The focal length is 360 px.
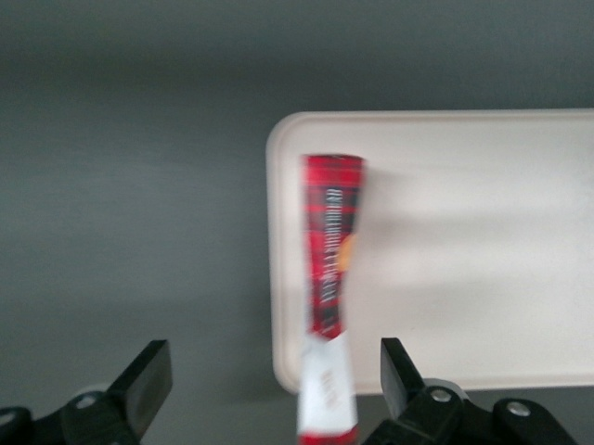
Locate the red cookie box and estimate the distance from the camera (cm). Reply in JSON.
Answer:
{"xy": [332, 250], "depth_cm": 30.3}

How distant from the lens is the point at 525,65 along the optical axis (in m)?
0.320

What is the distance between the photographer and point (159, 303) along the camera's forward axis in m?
0.336

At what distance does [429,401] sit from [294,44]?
0.983 feet

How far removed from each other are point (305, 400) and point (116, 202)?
23.6 cm

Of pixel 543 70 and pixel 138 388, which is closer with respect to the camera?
pixel 138 388

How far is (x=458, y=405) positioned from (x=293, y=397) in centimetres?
28.4

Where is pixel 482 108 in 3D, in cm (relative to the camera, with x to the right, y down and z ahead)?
(16.5, -10.8, 32.4)

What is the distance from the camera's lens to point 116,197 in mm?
323

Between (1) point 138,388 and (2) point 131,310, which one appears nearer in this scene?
(1) point 138,388

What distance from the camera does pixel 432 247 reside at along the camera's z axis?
1.100 feet

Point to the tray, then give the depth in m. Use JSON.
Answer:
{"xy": [484, 241], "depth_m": 0.336}

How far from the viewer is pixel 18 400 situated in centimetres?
34.4

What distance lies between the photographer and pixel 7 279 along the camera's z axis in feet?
1.079

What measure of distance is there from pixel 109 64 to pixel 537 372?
492 mm

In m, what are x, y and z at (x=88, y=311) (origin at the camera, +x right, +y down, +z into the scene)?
(-0.198, 0.078, 0.335)

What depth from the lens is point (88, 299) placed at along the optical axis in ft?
1.095

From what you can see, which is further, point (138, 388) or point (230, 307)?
point (230, 307)

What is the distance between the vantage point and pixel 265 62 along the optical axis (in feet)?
1.026
